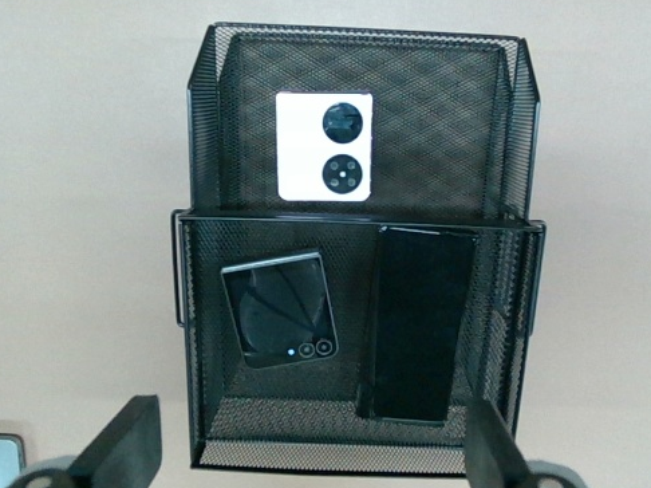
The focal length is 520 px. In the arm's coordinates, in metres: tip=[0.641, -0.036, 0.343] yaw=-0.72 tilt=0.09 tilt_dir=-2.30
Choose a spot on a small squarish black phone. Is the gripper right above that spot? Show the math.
Small squarish black phone: at (279, 309)
Where the gripper would land: (334, 243)
Offset right in the image ≈ -0.041 m
Offset up in the image ≈ -0.047 m
Image right, in the arm's axes = (cos(yaw), sin(yaw)) = (cos(-0.72), sin(-0.72)) = (0.752, -0.659)
Image up, in the arm's axes = (-sin(yaw), cos(yaw)) = (0.659, 0.752)
Move = offset right × image right + offset up × image up = -0.041 × (0.752, -0.659) + (-0.047) × (0.659, 0.752) = (-0.062, -0.008) m
Goal = tip + move = (0.641, -0.036) + (-0.062, -0.008) = (0.579, -0.044) m
Length of the move = √((-0.062)² + (-0.008)²) = 0.063 m
Lined up (within 0.02 m)? 0.063 ≥ 0.02, so no
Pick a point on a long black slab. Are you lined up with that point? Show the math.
Long black slab: at (418, 323)
Where the gripper would land: (334, 243)
Offset right in the image ≈ 0.063 m
Offset up in the image ≈ -0.066 m
Image right, in the arm's axes = (cos(yaw), sin(yaw)) = (cos(-0.72), sin(-0.72)) = (0.752, -0.659)
Image up, in the arm's axes = (-sin(yaw), cos(yaw)) = (0.659, 0.752)
Move = offset right × image right + offset up × image up = 0.063 × (0.752, -0.659) + (-0.066) × (0.659, 0.752) = (0.004, -0.091) m
Goal = tip + move = (0.641, -0.036) + (0.004, -0.091) = (0.645, -0.127) m
Length of the move = √(0.004² + (-0.091)²) = 0.091 m
Lined up (within 0.02 m)? 0.091 ≥ 0.02, so no
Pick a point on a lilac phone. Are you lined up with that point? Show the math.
Lilac phone: at (324, 146)
Where the gripper would land: (334, 243)
Offset right in the image ≈ -0.008 m
Offset up in the image ≈ 0.066 m
Image right, in the arm's axes = (cos(yaw), sin(yaw)) = (cos(-0.72), sin(-0.72)) = (0.752, -0.659)
Image up, in the arm's axes = (-sin(yaw), cos(yaw)) = (0.659, 0.752)
Move = offset right × image right + offset up × image up = -0.008 × (0.752, -0.659) + 0.066 × (0.659, 0.752) = (0.037, 0.055) m
Goal = tip + move = (0.641, -0.036) + (0.037, 0.055) = (0.678, 0.019) m
Length of the move = √(0.037² + 0.055²) = 0.066 m
Lined up (within 0.02 m)? 0.066 ≥ 0.02, so no
